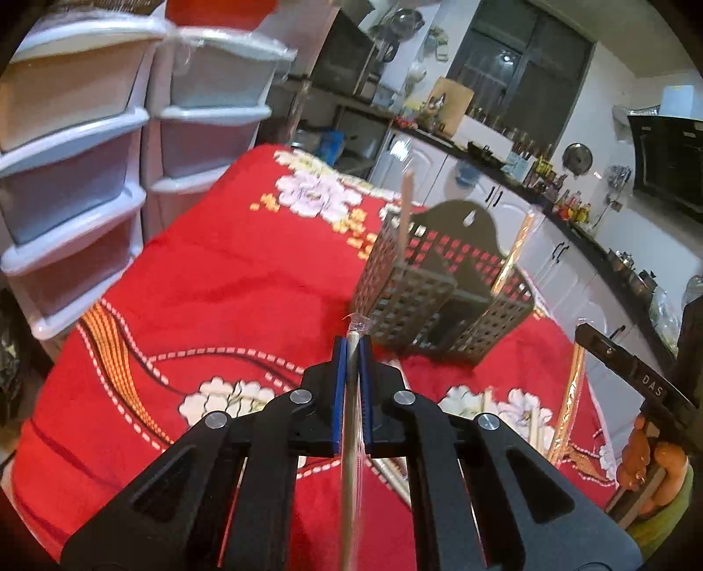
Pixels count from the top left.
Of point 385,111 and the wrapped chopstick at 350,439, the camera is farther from point 385,111.
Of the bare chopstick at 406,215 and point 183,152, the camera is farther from point 183,152.
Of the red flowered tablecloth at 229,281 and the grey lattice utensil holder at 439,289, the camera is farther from the red flowered tablecloth.
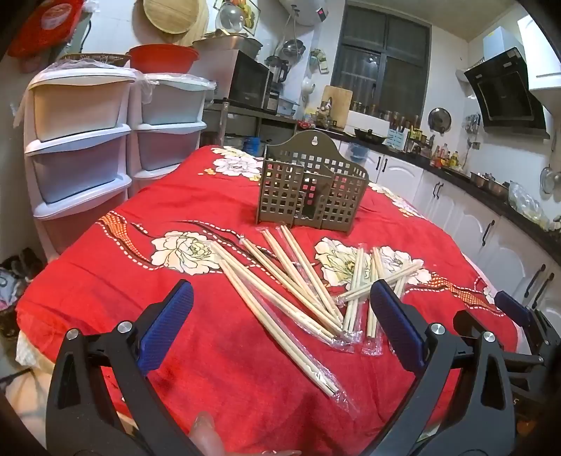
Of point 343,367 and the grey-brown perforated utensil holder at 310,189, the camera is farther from the grey-brown perforated utensil holder at 310,189.
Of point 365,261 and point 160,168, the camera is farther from point 160,168.
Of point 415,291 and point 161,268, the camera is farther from point 415,291.
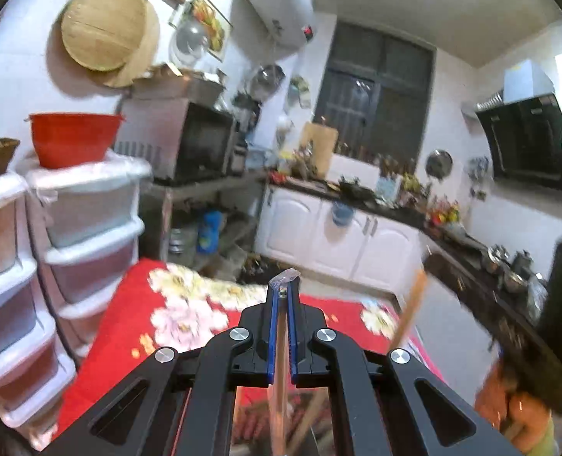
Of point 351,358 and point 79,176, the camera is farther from point 79,176.
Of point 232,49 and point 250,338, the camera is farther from point 232,49.
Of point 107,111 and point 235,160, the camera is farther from point 235,160.
